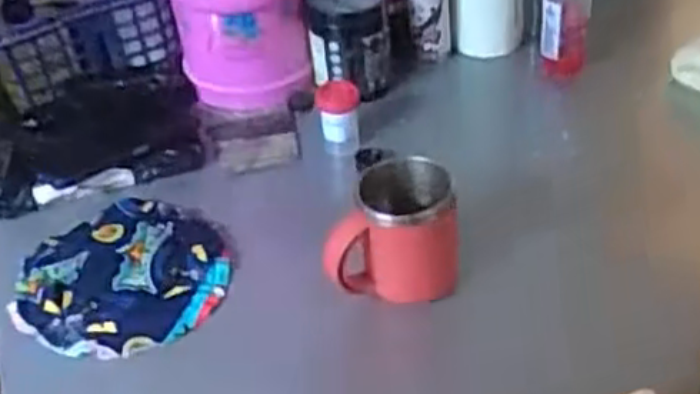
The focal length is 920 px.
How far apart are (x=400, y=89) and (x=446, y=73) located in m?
0.056

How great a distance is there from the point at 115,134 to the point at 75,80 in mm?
73

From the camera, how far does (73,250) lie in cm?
88.1

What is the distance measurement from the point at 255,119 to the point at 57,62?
0.790ft

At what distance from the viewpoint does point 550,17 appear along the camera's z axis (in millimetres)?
1065

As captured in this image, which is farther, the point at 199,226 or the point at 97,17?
the point at 97,17

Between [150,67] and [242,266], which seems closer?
[242,266]

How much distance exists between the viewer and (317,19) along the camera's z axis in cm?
101.2

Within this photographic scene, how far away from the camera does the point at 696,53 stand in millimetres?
1060

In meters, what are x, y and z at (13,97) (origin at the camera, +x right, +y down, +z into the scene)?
(-0.374, -0.111, 1.085)

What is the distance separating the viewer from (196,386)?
79.3 centimetres

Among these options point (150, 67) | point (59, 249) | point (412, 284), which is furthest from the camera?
point (150, 67)

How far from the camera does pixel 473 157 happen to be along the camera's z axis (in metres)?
1.149

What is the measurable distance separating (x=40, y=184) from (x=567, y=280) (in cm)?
52.6

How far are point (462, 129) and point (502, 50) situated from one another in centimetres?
11.0

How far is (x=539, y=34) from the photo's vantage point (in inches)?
42.58

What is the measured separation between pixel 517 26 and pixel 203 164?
406 millimetres

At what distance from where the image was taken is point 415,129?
1.110 metres

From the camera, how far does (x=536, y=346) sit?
77.5 cm

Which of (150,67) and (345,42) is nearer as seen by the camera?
(345,42)

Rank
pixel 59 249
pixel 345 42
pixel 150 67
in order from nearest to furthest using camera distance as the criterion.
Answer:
pixel 59 249
pixel 345 42
pixel 150 67

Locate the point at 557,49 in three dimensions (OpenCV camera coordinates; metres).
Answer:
(0.251, -0.179, 1.091)

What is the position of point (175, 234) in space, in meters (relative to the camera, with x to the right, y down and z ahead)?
(-0.162, 0.036, 0.885)
